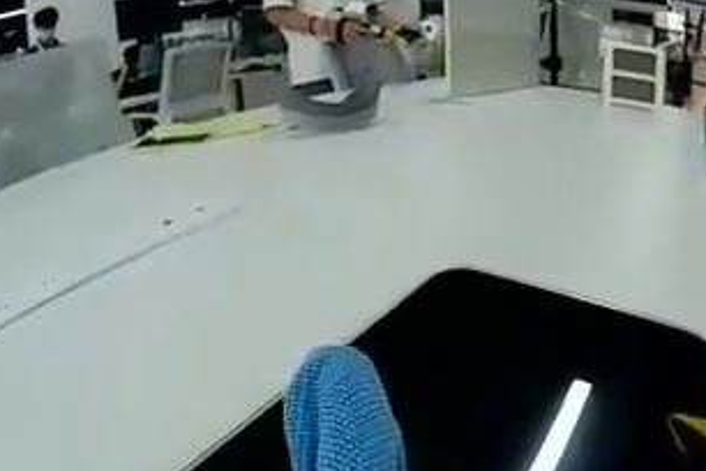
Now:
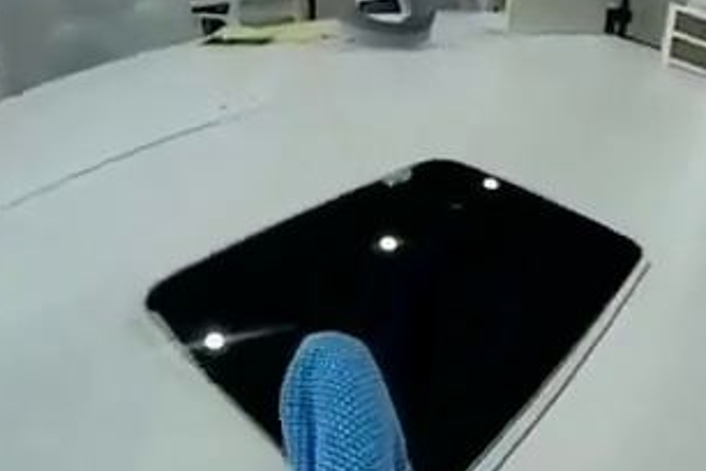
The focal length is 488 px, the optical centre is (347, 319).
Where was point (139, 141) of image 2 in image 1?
[78, 271]
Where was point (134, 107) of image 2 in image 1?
[70, 225]
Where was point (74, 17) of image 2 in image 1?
[4, 124]
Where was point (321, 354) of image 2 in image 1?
moved
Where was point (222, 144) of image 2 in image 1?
[177, 269]
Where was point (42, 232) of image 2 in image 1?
out of view
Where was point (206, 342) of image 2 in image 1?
out of view
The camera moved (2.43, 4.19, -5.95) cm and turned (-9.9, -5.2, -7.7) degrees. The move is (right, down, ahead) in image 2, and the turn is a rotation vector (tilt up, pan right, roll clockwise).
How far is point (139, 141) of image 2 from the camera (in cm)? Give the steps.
Same point in image 1: (78, 271)
Lens distortion: too large to triangulate
Depth by eye ≈ 39.3 cm
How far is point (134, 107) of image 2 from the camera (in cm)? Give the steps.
Same point in image 1: (70, 225)
Lens distortion: too large to triangulate
Depth by eye ≈ 49.3 cm
